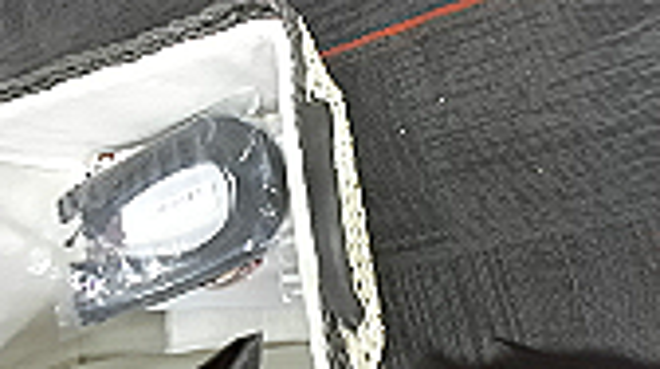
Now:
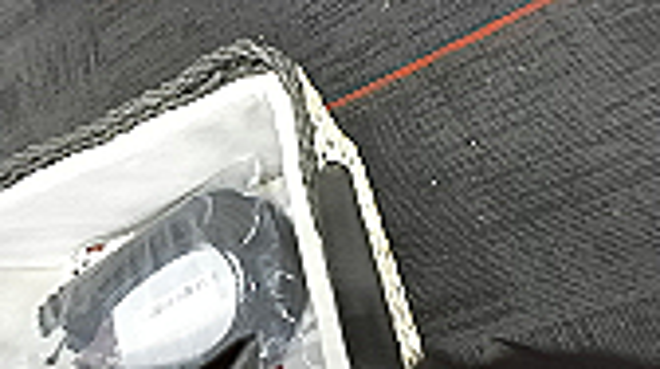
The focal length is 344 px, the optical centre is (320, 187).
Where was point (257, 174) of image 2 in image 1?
[255, 106]
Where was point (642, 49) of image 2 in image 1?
[591, 36]
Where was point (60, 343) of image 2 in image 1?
[76, 231]
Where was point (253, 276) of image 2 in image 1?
[244, 188]
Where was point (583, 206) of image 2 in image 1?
[516, 162]
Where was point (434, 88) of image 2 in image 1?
[416, 48]
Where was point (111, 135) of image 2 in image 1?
[139, 55]
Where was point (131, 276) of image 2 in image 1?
[141, 181]
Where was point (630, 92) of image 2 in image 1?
[573, 73]
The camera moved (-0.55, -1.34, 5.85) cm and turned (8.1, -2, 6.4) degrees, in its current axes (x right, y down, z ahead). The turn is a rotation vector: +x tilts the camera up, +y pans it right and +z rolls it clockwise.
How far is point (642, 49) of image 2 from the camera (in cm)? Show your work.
Match in image 1: (591, 36)
Lens distortion: small
Corrected for the turn = (591, 36) rotated by (-8.1, 2, -6.4) degrees = (579, 59)
Parallax in x = 579 - 642 = -63 px
Pixels from centre = 579 - 320 = 259 px
Depth = (focal length · move right - pixels from centre · move ahead) / parallax = (344 · (-0.55) - 259 · 5.85) / (-63) = (-189.2 - 1515.15) / (-63) = -1704.35 / (-63) = 27.1 cm
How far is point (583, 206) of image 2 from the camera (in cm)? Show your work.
Match in image 1: (516, 162)
Lens distortion: small
Corrected for the turn = (516, 162) rotated by (-8.1, 2, -6.4) degrees = (530, 188)
Parallax in x = 530 - 583 = -53 px
Pixels from centre = 530 - 320 = 210 px
Depth = (focal length · move right - pixels from centre · move ahead) / parallax = (344 · (-0.55) - 210 · 5.85) / (-53) = (-189.2 - 1228.5) / (-53) = -1417.7 / (-53) = 26.7 cm
